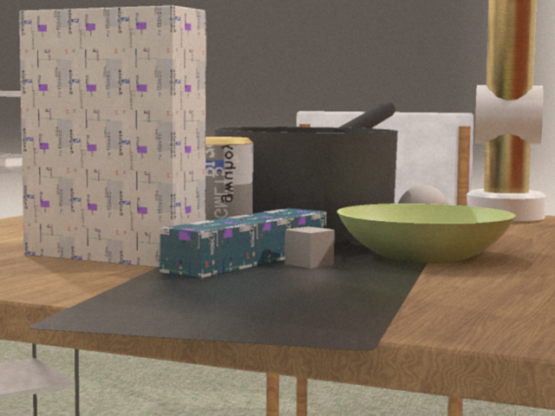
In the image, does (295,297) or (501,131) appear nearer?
(295,297)

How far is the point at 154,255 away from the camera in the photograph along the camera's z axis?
92.0 centimetres

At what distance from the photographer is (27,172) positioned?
97.4 centimetres

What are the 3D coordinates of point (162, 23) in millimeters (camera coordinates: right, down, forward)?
(-98, -158, 895)

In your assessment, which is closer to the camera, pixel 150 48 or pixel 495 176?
pixel 150 48

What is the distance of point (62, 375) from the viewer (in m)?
2.601

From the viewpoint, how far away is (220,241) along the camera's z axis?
886 mm

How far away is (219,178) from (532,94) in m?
0.469

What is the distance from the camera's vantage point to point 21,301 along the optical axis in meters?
0.769

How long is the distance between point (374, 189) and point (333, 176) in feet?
0.173

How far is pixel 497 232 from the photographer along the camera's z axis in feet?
3.101

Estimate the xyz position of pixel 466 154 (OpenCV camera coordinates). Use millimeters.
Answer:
(444, -125, 2445)

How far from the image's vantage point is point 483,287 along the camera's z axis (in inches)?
33.12

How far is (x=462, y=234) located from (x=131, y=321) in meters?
0.346

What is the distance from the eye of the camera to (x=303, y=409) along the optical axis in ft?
8.482

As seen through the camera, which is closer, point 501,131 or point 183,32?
point 183,32

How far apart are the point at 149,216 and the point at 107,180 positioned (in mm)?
54
